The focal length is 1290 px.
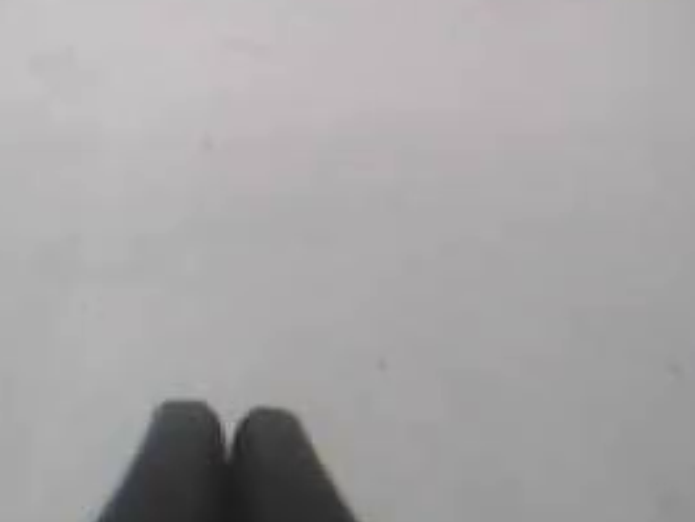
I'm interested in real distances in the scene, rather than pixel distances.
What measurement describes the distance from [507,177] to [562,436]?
0.485 feet

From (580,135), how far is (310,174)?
4.44 inches

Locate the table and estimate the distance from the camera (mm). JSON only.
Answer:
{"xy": [439, 187], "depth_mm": 492}

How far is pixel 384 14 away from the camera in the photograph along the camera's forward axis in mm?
629

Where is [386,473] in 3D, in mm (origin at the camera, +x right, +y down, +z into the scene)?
(10, 58, 361)

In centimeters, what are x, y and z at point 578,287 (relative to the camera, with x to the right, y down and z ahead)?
(7.5, 0.8, 43.8)

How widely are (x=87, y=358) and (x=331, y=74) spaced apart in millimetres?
216

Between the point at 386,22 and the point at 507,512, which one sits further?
the point at 386,22

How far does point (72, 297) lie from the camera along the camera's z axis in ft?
1.415

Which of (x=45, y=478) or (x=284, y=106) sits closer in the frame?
(x=45, y=478)

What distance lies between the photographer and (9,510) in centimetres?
34.9

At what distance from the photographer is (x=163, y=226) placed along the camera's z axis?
1.536ft

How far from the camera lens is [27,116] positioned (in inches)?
21.33

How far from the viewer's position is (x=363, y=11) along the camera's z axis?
63.1 centimetres

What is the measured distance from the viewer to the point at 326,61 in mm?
583

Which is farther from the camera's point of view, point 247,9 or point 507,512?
point 247,9

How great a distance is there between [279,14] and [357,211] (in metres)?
0.187

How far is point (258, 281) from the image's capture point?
17.26 inches
